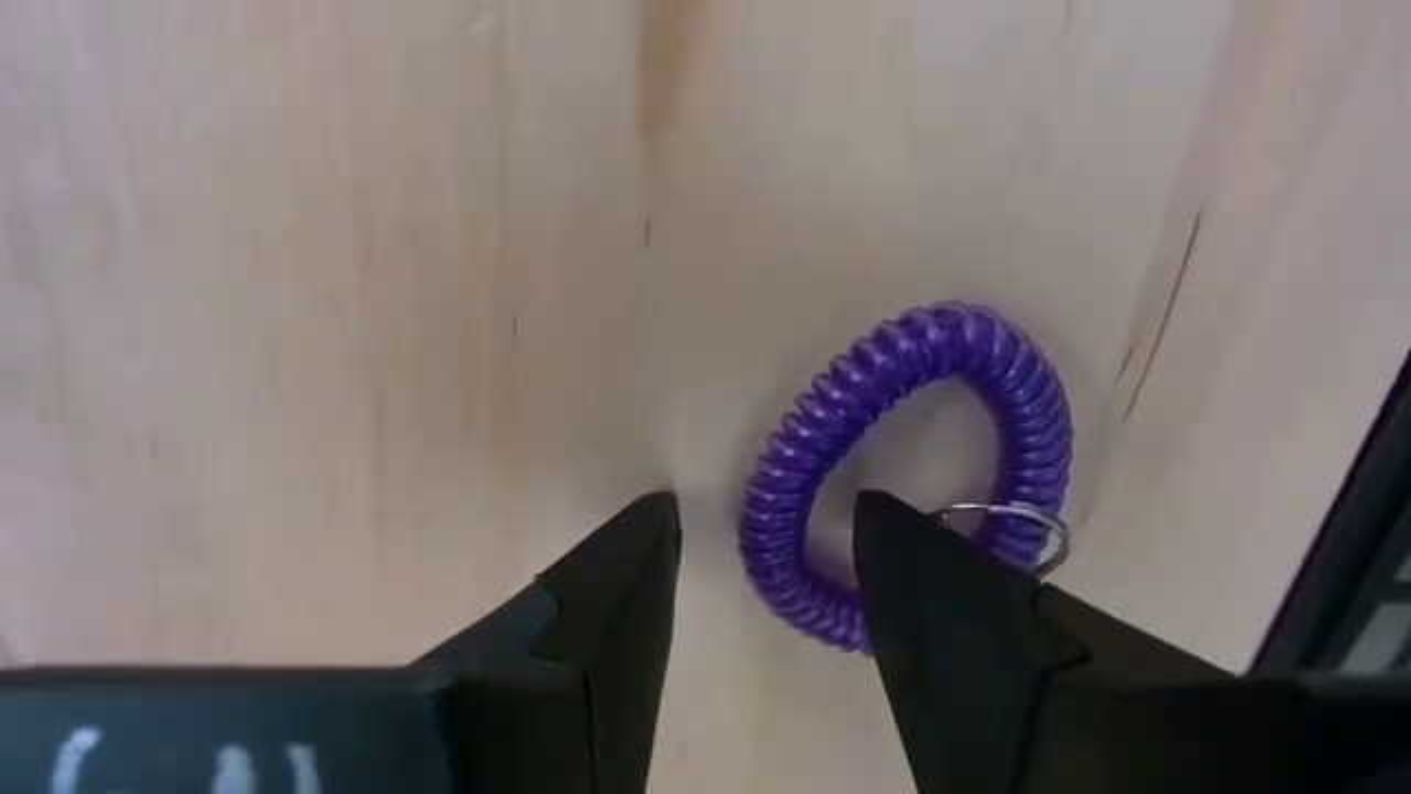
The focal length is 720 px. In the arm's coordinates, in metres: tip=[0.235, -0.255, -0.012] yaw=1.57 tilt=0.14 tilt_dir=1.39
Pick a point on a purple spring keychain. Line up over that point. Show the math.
Purple spring keychain: at (909, 468)
Going straight down, the gripper lands at: (777, 528)
Offset right in the image ≈ 0.016 m
Offset up in the image ≈ 0.013 m
Image right, in the arm's axes = (cos(yaw), sin(yaw)) = (cos(1.57), sin(1.57)) = (0.001, 1.000)
Image up, in the arm's axes = (-sin(yaw), cos(yaw)) = (-1.000, 0.001)
Move = offset right × image right + offset up × image up = 0.016 × (0.001, 1.000) + 0.013 × (-1.000, 0.001) = (-0.013, 0.016) m
Goal = tip + move = (0.235, -0.255) + (-0.013, 0.016) = (0.222, -0.239) m
Distance to move = √((-0.013)² + 0.016²) = 0.021 m
Lined up already (within 0.02 m)? 0.021 ≥ 0.02, so no
